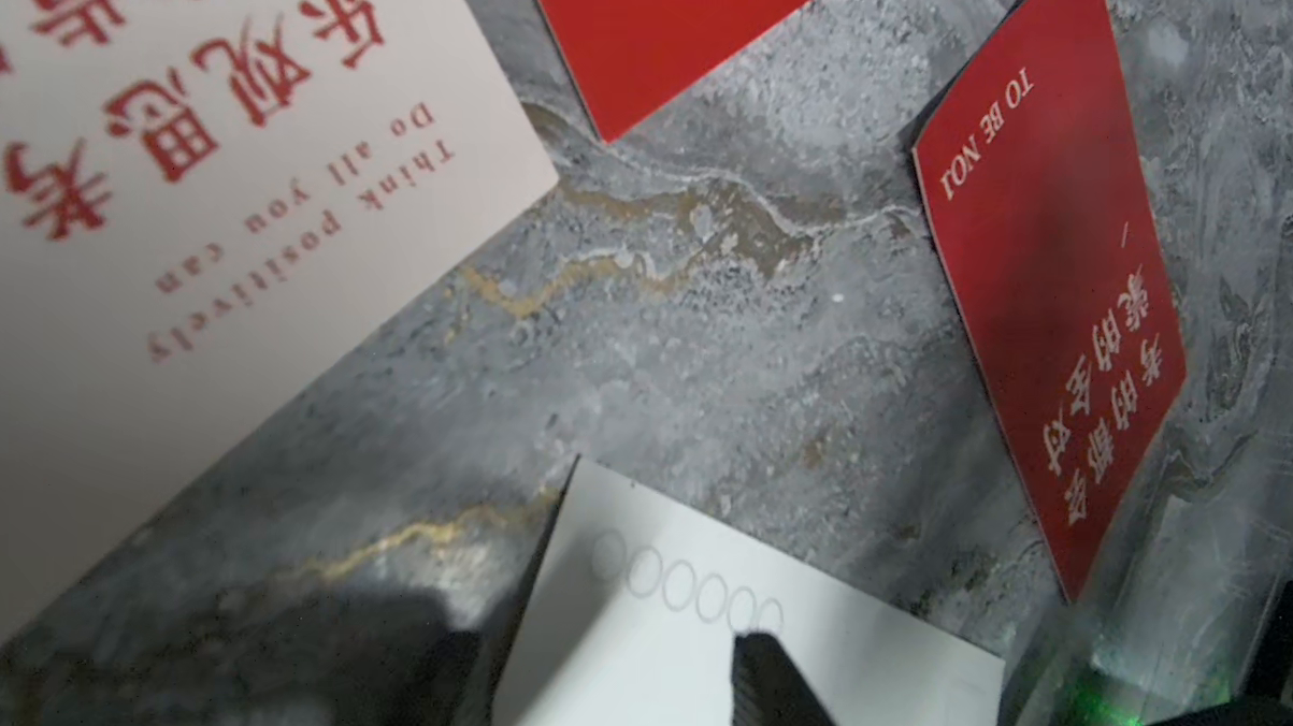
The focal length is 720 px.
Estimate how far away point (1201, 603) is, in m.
0.249
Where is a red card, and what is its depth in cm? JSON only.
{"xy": [1025, 153], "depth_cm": 16.8}
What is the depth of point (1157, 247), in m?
0.214
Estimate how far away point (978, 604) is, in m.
0.165
